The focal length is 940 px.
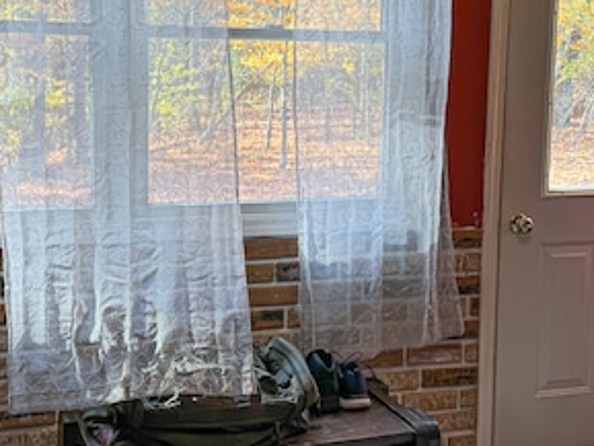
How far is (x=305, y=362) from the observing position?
2770 mm

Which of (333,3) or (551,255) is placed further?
(551,255)

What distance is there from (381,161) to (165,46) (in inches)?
30.1

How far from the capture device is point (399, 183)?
2929mm

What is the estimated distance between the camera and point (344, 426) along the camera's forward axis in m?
2.70

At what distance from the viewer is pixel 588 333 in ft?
11.2

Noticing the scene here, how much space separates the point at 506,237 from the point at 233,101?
1124 mm

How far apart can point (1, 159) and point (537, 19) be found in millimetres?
1794

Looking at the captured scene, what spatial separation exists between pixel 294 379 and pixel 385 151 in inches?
29.6

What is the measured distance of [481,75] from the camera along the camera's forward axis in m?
3.10

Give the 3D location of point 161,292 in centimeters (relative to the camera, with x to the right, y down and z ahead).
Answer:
(-39, 20, 269)

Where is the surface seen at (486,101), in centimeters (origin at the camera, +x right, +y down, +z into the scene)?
(63, -41, 312)

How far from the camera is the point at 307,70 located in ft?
9.08

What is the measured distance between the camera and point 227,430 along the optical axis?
2.53 meters

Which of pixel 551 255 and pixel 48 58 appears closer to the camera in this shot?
pixel 48 58

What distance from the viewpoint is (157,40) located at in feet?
8.44

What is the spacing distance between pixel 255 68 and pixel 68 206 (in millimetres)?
685

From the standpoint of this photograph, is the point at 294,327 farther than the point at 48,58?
Yes

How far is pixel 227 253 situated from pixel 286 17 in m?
0.72

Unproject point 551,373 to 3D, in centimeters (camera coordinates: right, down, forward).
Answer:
(90, 53, 338)

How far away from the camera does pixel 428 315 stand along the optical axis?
305cm
